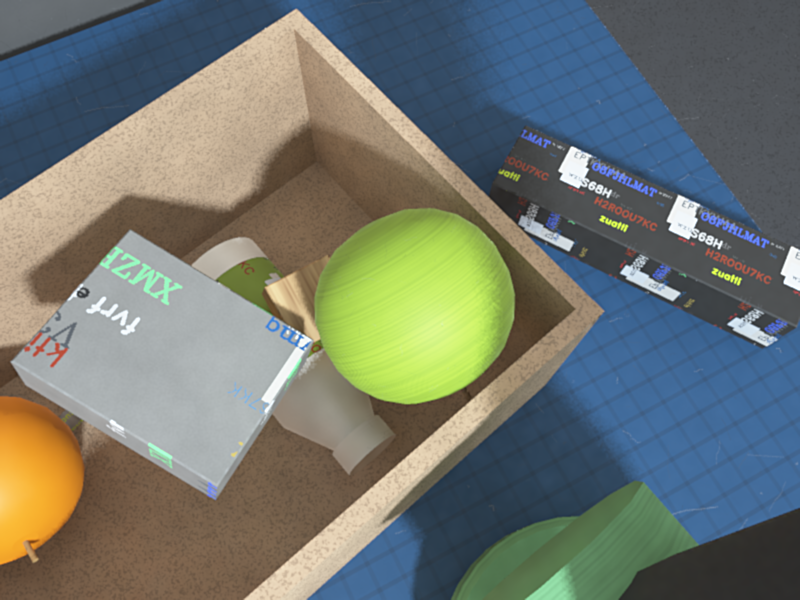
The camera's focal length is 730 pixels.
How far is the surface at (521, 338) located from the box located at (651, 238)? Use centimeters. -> ~9.7 centimeters
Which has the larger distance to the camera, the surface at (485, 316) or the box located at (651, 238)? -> The box located at (651, 238)
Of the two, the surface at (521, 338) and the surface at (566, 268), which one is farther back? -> The surface at (566, 268)
